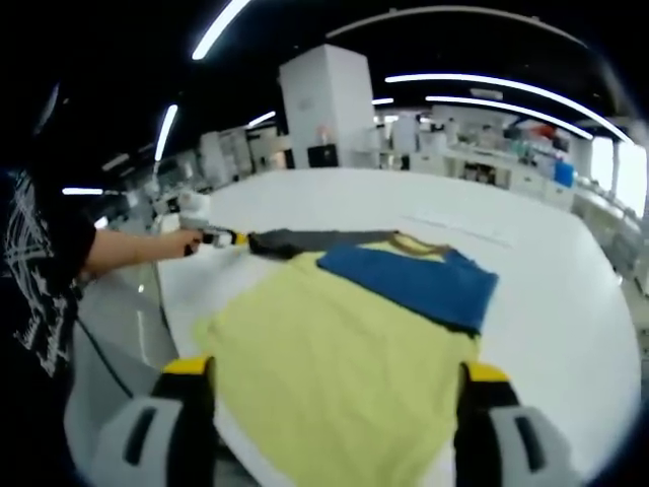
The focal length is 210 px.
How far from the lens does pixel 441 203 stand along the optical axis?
60.6cm

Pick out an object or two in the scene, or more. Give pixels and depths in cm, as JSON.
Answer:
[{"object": "yellow T-shirt", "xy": [335, 356], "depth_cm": 23.4}]

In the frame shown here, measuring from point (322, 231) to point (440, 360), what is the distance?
392 mm

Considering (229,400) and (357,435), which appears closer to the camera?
(357,435)

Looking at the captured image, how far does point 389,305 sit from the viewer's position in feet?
0.95

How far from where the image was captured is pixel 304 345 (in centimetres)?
25.3

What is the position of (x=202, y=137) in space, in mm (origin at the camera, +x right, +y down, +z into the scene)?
(-3422, -3342, 4096)

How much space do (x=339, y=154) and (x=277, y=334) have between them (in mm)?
2810

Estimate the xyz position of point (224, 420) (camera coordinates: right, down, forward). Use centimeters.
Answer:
(-12.1, 17.4, 16.9)

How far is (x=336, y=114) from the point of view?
2.31m

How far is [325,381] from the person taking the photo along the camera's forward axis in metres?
0.21

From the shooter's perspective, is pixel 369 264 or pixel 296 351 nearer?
pixel 296 351

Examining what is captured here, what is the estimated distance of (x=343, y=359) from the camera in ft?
0.75

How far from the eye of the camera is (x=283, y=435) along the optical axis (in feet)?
0.52

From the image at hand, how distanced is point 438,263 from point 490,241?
0.613ft

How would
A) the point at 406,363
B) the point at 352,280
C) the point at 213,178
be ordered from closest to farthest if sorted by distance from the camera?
the point at 406,363
the point at 352,280
the point at 213,178

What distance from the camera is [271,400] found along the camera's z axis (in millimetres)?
193

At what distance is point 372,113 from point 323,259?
343.4cm
